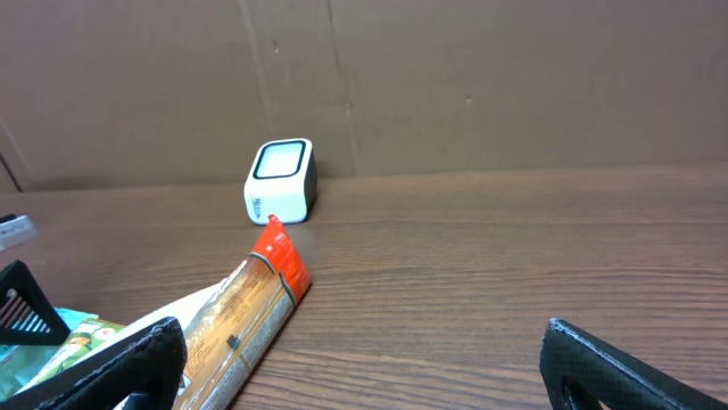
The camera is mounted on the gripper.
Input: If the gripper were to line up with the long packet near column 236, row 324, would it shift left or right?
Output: left
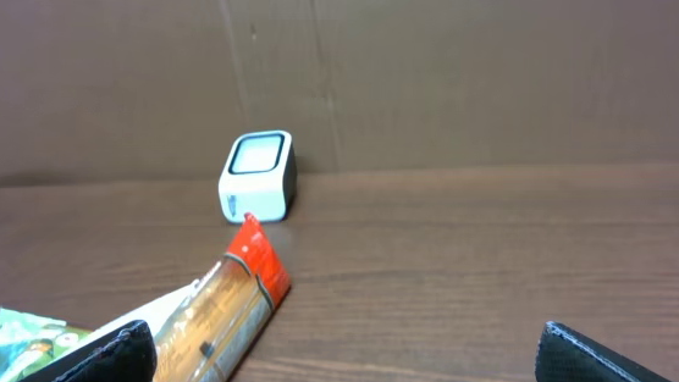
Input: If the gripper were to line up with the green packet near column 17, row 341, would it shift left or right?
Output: left
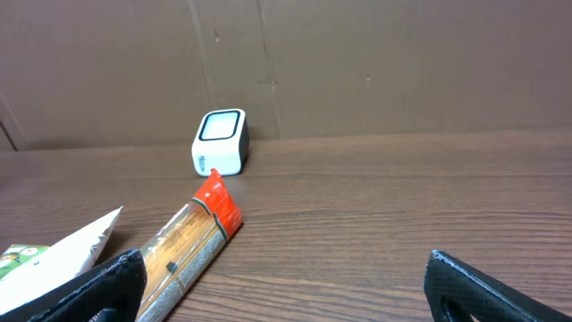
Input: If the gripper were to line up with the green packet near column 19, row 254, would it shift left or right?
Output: left
